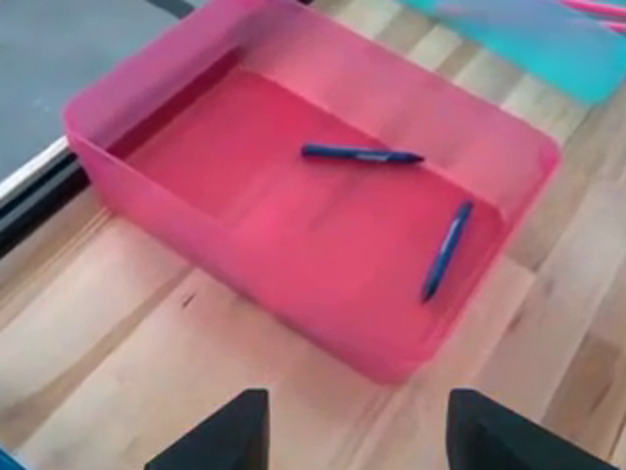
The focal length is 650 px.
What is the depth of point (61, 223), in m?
0.415
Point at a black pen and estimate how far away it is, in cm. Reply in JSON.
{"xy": [463, 211], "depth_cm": 45.0}
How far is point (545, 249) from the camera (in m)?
0.449
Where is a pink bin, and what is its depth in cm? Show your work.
Pixel: (317, 233)
Edge pixels: (138, 52), (483, 273)
Apparent span = √((483 − 138)² + (273 − 52)²) = 410 px
Physical span ≈ 26.7 cm
Distance from the camera = focal length × physical span ÷ apparent span = 650 × 26.7 ÷ 410 = 42.3 cm
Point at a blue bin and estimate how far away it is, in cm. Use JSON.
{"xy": [495, 1], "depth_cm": 52.4}
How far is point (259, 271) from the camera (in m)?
0.362
